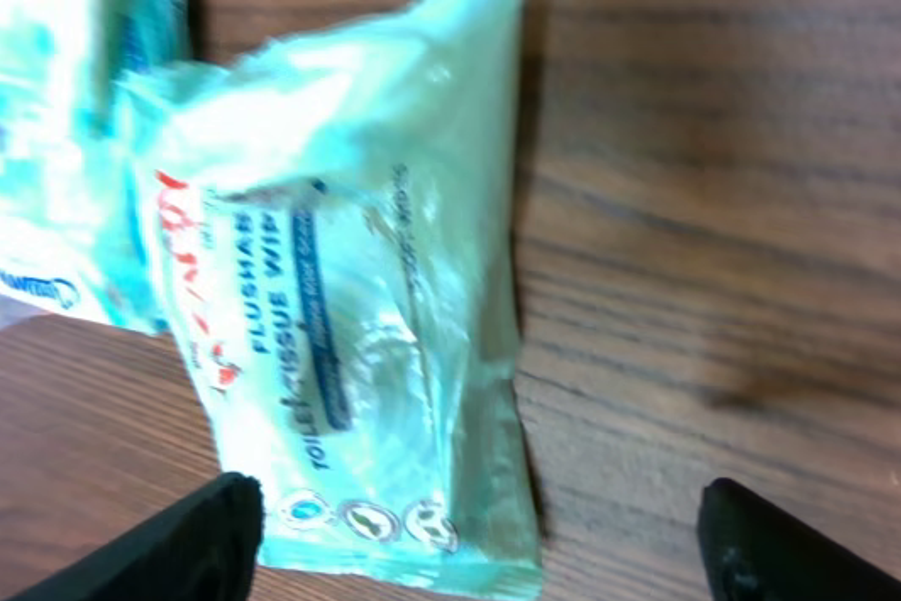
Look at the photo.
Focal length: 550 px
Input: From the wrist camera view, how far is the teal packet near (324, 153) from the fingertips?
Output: 6.5 cm
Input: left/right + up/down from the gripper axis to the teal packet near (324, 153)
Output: left: 2.6 cm / up: 5.6 cm
